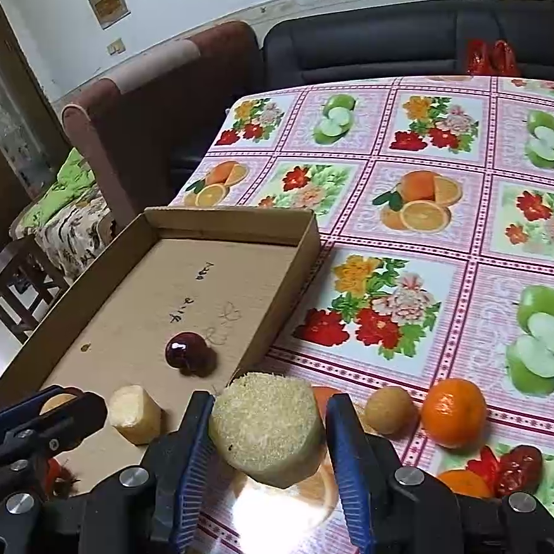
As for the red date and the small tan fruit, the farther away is the small tan fruit.
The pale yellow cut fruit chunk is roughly 3.4 cm across.
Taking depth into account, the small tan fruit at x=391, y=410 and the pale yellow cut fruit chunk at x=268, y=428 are 11.0 cm apart.
